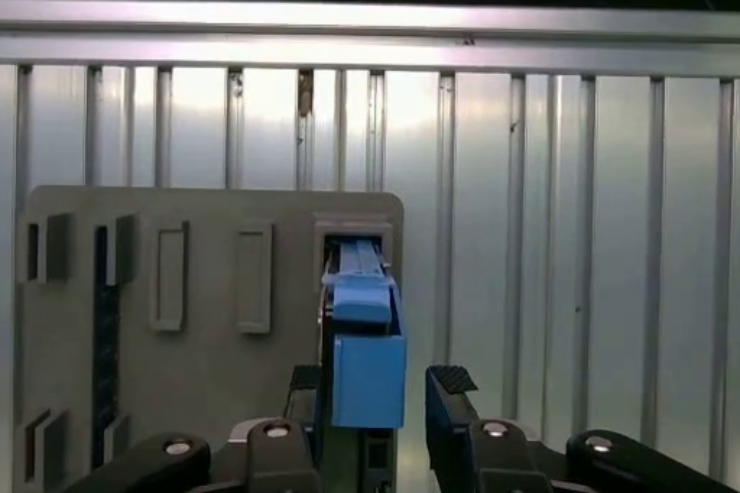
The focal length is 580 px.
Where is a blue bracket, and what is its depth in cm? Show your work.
Position in the image: (369, 357)
Opposite edges: (332, 337), (403, 332)
Span in the image = sqrt((403 - 332)^2 + (337 - 332)^2) = 71 px
Physical span ≈ 2.1 cm
Distance = focal length * physical span / span in the image = 580 * 2.1 / 71 = 17.2 cm
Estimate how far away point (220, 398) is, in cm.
31.5
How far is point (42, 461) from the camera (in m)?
0.294
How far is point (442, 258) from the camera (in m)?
0.325
